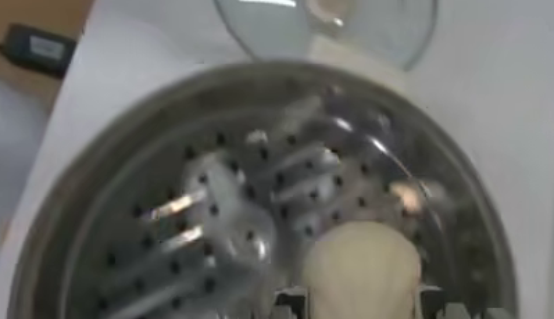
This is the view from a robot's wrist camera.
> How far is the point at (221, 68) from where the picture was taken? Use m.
0.286 metres.
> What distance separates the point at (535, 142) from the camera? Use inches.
Depth: 20.9 inches.
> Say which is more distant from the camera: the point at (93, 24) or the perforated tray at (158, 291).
I think the point at (93, 24).
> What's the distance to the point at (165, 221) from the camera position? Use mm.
327 millimetres from the camera.
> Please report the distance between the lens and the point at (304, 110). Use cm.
Close to 35.0 centimetres.
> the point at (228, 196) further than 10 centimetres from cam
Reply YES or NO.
YES
